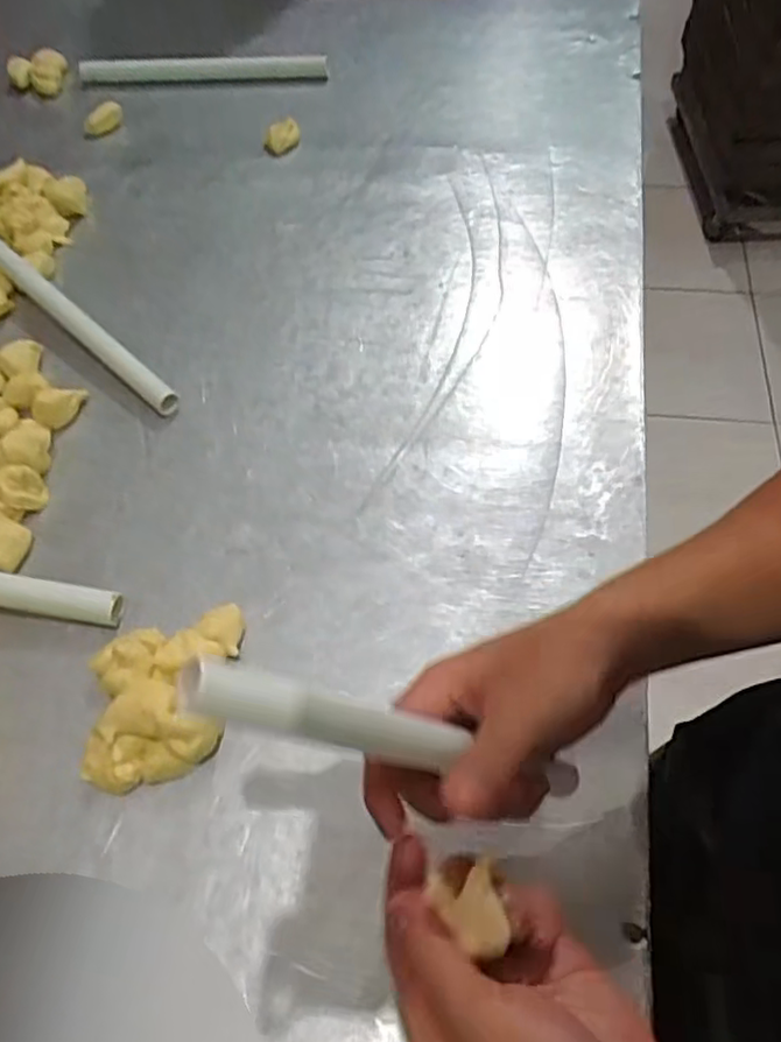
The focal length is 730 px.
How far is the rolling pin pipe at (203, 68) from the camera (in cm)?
80.3
